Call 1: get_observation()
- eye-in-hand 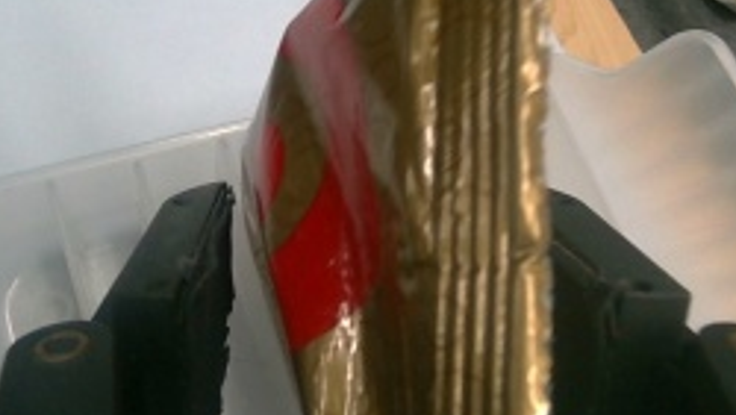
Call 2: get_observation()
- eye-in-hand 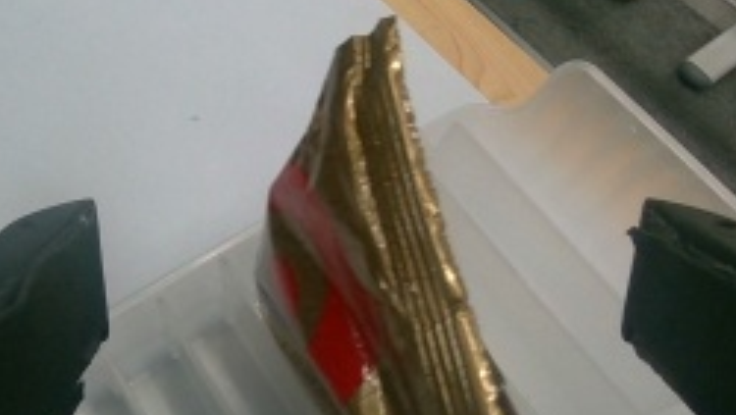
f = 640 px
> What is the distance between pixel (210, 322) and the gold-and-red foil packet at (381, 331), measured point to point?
Measured in 3D, the distance from pixel (210, 322) to the gold-and-red foil packet at (381, 331) is 0.181 metres.
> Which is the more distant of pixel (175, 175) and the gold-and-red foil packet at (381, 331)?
Of pixel (175, 175) and the gold-and-red foil packet at (381, 331), the one with the larger depth is pixel (175, 175).
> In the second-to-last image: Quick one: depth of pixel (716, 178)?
The estimated depth of pixel (716, 178) from the camera is 0.209 metres.
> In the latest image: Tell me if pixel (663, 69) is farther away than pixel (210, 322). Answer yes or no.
yes
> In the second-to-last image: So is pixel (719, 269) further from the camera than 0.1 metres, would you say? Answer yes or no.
yes
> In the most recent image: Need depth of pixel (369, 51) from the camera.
The image puts pixel (369, 51) at a depth of 0.093 metres.
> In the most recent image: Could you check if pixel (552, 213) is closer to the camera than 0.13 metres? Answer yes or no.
no
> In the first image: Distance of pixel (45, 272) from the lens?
Judging by eye, pixel (45, 272) is 0.208 metres from the camera.
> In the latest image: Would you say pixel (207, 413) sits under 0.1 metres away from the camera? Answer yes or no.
no
